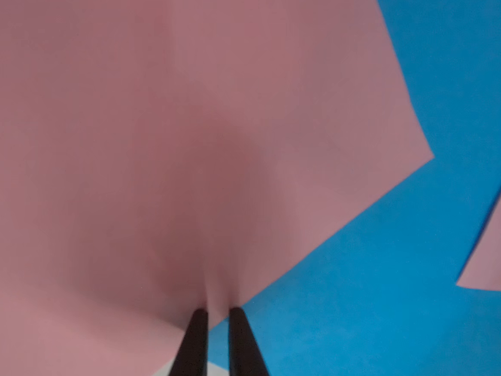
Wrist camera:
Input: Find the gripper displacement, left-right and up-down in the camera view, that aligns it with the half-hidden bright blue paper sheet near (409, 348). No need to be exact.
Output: right: 3 inches; down: 1 inch
